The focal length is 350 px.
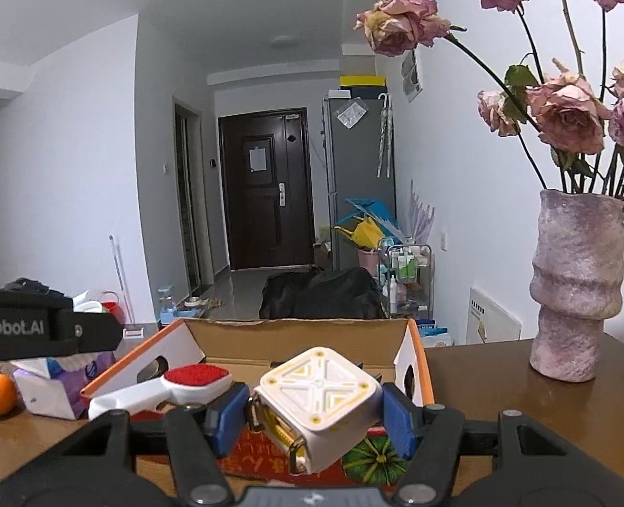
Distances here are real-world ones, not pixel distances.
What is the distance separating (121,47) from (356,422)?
322.0 cm

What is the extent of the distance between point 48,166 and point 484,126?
3.165m

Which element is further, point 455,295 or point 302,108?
point 302,108

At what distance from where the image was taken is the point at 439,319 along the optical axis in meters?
1.819

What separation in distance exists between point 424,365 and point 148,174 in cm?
290.1

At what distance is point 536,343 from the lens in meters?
0.409

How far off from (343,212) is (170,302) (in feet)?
5.292

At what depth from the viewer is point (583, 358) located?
0.341 metres

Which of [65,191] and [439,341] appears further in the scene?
[65,191]

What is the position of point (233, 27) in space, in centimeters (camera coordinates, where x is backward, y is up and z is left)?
(-293.0, 226.7, 75.9)

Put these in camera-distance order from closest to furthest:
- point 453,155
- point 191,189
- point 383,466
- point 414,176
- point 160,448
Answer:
point 160,448 < point 383,466 < point 453,155 < point 414,176 < point 191,189

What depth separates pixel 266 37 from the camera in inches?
129.72

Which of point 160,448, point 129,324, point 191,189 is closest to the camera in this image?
point 160,448

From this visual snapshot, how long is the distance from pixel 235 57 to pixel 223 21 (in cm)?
100.0

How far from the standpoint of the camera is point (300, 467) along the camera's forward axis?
0.369 ft

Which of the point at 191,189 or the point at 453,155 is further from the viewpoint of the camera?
the point at 191,189

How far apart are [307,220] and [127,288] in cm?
266.2

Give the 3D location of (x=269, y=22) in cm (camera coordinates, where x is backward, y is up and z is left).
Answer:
(-293.0, 229.1, 41.3)

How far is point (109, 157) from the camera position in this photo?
241.6 centimetres

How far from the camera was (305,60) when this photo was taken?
410.2 cm

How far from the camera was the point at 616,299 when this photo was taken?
31.5cm

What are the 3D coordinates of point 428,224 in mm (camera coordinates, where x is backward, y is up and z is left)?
(-1982, 182, -669)

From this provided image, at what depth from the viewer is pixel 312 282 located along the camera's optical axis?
4.968ft
